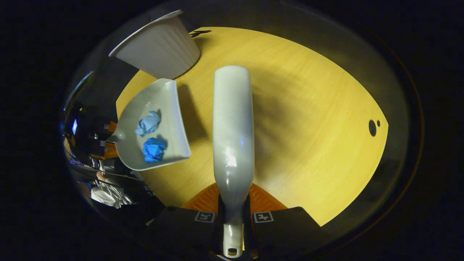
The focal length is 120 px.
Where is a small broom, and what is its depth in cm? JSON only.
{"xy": [232, 126], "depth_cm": 9.5}
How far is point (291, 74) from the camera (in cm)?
15.9
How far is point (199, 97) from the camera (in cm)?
19.0
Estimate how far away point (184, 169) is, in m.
0.19
